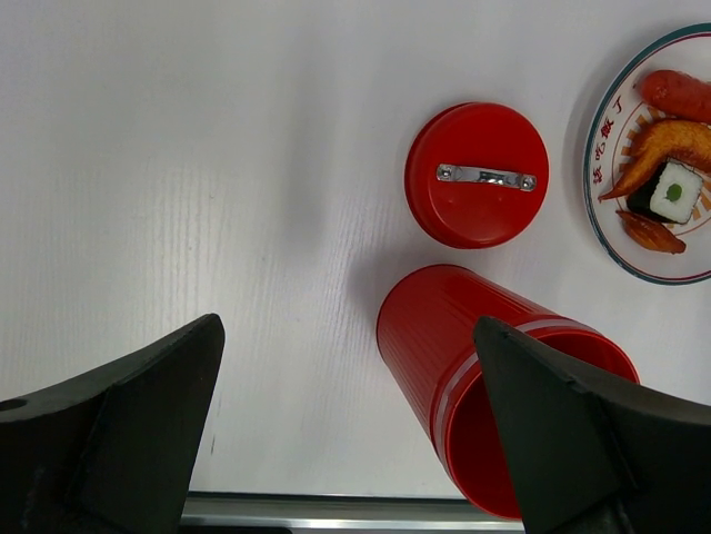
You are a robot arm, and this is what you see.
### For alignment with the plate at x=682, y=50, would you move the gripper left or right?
Right.

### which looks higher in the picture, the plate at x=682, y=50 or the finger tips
The plate at x=682, y=50.

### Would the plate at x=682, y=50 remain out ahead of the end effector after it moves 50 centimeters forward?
No.

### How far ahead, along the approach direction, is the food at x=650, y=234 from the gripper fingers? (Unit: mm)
166 millimeters.

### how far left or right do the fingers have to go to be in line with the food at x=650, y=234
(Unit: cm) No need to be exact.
Right 24 centimeters.

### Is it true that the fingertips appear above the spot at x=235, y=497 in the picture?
Yes.

